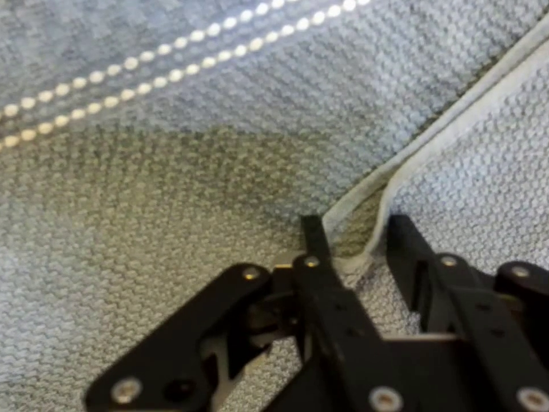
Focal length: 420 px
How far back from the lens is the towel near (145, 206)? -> 15.1 centimeters
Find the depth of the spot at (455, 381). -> 8.3 centimeters
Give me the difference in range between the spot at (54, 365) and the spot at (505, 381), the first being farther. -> 9.9 centimeters
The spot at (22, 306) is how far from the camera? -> 15.7 centimeters
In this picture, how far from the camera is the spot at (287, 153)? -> 15.3 centimeters
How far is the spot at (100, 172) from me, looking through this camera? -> 14.4 centimeters
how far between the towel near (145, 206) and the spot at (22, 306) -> 6.0 centimeters
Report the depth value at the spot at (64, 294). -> 15.9 centimeters
